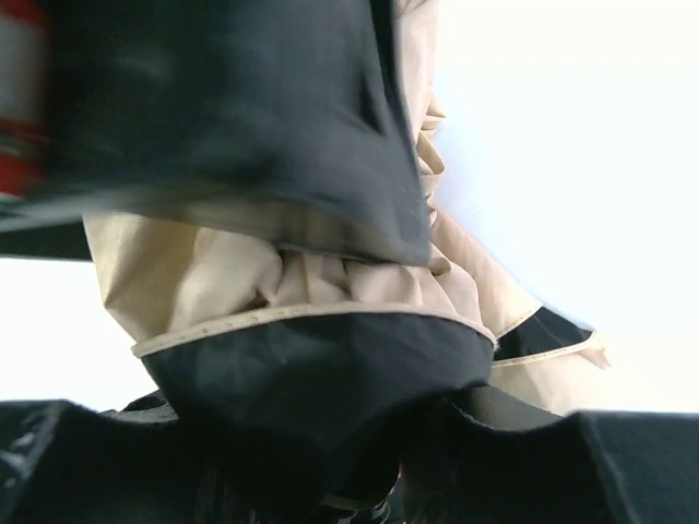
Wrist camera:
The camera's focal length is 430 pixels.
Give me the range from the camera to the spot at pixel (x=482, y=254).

15.7cm.

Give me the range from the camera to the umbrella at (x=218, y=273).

7.8cm.

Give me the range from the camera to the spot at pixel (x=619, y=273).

16.2cm.

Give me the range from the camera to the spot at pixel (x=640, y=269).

16.2cm.

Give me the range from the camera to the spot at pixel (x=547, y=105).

15.9cm.

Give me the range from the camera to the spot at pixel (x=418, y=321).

8.5cm.

